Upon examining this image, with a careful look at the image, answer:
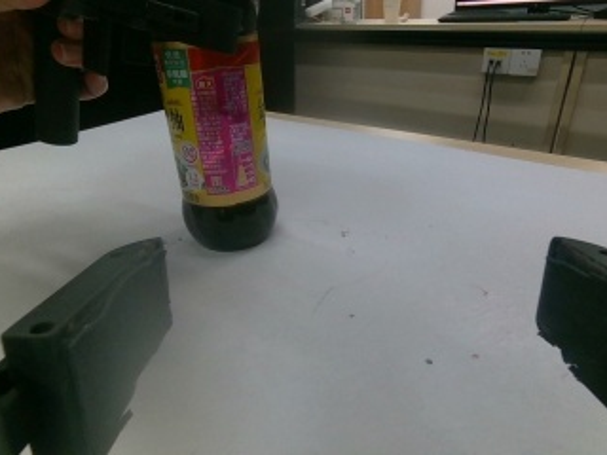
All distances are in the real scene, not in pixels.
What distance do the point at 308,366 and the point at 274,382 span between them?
0.017m

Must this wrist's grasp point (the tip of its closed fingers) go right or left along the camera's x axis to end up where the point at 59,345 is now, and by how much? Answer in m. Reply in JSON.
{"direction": "left", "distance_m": 0.046}

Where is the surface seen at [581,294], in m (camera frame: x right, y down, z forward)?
(0.051, 0.012, 0.074)

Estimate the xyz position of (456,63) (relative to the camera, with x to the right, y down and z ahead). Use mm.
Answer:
(520, -560, 1384)

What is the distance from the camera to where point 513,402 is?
0.166 metres

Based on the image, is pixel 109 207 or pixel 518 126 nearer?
pixel 109 207

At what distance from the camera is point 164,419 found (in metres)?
0.169

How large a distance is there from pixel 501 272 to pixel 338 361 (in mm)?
121

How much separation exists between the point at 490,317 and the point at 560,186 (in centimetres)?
20.1

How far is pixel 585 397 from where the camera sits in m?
0.166

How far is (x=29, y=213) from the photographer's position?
0.350m

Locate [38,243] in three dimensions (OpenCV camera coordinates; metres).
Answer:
(-0.193, 0.012, 0.304)

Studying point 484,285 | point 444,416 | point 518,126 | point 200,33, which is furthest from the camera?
point 518,126

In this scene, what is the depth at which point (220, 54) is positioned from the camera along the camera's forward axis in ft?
0.741

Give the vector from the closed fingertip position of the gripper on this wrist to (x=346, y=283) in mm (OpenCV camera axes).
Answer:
(13, 25, 130)

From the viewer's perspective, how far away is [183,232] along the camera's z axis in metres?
0.309

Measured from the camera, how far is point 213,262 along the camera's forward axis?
0.887ft

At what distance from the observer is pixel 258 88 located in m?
0.252

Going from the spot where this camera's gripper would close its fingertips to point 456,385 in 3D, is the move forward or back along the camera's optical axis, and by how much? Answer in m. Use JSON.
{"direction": "forward", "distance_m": 0.063}

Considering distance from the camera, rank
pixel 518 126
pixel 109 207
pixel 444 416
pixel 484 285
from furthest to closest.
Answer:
pixel 518 126 > pixel 109 207 > pixel 484 285 > pixel 444 416

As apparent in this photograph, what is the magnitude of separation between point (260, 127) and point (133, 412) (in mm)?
171

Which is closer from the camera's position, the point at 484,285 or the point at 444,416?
the point at 444,416

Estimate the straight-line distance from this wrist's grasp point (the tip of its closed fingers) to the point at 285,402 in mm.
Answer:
92

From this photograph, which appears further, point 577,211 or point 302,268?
point 577,211

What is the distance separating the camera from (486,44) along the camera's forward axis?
100.3 cm

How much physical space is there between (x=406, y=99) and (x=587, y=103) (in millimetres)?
579

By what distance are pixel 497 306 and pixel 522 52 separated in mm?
1324
